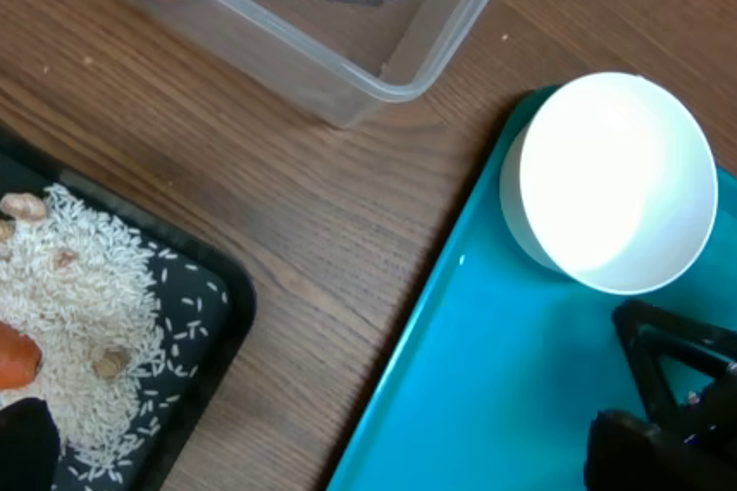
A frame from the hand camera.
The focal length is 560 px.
Q1. Project the fingertip-to-teal tray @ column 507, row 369 vector onto the approach axis: how long is it, in centimetres? Reply in plain English.
A1. About 19.0 centimetres along the axis.

Q2. To get my fingers lined up with the teal tray, which way and how far do I move sideways, in centimetres? Reply in plain English.
A2. It comes to 10.8 centimetres to the right.

